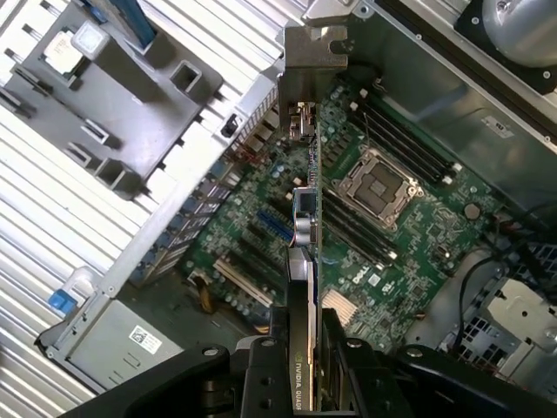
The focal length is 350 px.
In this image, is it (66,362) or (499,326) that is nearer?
(66,362)

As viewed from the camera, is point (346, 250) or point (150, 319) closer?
point (150, 319)

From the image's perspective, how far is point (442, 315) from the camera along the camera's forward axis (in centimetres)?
44.5

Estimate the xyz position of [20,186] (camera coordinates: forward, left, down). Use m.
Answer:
(0.452, 0.343, -0.034)

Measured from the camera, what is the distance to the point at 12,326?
45.3cm

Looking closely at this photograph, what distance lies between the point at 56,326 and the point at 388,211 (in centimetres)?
37.3

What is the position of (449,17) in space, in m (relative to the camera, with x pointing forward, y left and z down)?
(0.449, -0.225, -0.257)

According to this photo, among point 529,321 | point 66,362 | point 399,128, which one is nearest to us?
point 66,362

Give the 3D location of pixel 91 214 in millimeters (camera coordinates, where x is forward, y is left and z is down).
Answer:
(452, 248, 3)

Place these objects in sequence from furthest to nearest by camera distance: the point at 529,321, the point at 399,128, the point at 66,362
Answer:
1. the point at 399,128
2. the point at 529,321
3. the point at 66,362

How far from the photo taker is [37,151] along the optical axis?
450 mm

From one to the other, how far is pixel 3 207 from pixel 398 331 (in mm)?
543

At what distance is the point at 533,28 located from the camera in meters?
0.403

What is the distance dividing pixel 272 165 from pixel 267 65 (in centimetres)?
13.6

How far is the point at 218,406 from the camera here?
0.346 feet

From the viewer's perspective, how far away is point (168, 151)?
448 millimetres

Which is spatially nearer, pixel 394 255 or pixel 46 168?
pixel 394 255

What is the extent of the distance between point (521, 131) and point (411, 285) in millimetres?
219

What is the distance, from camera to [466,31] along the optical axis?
0.443 meters

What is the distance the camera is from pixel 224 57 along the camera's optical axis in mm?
448

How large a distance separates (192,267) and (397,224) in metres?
0.263

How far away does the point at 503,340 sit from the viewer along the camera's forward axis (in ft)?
1.246

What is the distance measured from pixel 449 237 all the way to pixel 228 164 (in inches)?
11.66
